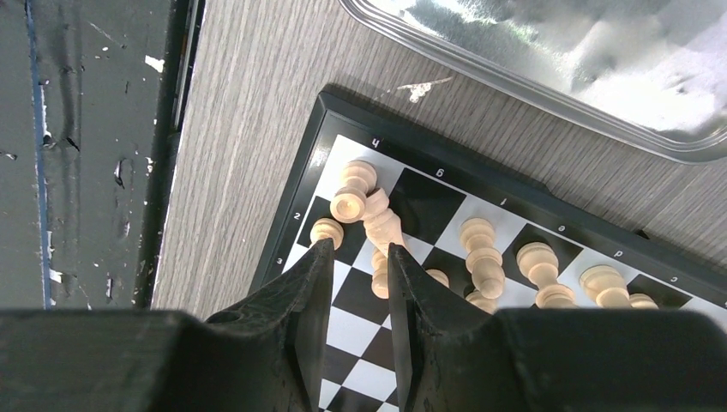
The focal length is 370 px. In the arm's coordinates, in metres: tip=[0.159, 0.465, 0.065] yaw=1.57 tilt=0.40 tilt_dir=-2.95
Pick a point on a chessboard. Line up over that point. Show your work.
Chessboard: at (437, 179)
Where the gripper would land: (361, 227)
Gap right in the picture: about 0.032 m
Gap up in the picture: about 0.017 m
Picture right, in the arm's axes = (cos(yaw), sin(yaw)) = (cos(1.57), sin(1.57)) = (0.001, 1.000)
Picture up, in the arm's axes = (-sin(yaw), cos(yaw)) = (-1.000, 0.001)
Move = gap right * picture right + gap up * picture up = 0.032 * (0.001, 1.000) + 0.017 * (-1.000, 0.001) = (-0.017, 0.032) m
New position = tip + move = (0.159, 0.465) + (-0.017, 0.032) = (0.142, 0.497) m
Length of the move = sqrt((-0.017)^2 + 0.032^2) = 0.036 m
Lined up already (within 0.02 m)? 0.036 >= 0.02, so no
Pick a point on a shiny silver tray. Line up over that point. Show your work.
Shiny silver tray: at (614, 63)
Where the gripper would land: (361, 227)
Gap right in the picture: about 0.100 m
Gap up in the picture: about 0.067 m
Picture right, in the arm's axes = (cos(yaw), sin(yaw)) = (cos(1.57), sin(1.57)) = (0.001, 1.000)
Picture up, in the arm's axes = (-sin(yaw), cos(yaw)) = (-1.000, 0.001)
Move = gap right * picture right + gap up * picture up = 0.100 * (0.001, 1.000) + 0.067 * (-1.000, 0.001) = (-0.067, 0.100) m
New position = tip + move = (0.159, 0.465) + (-0.067, 0.100) = (0.092, 0.565) m
Length of the move = sqrt((-0.067)^2 + 0.100^2) = 0.120 m
Lined up already (within 0.02 m)? 0.120 >= 0.02, so no
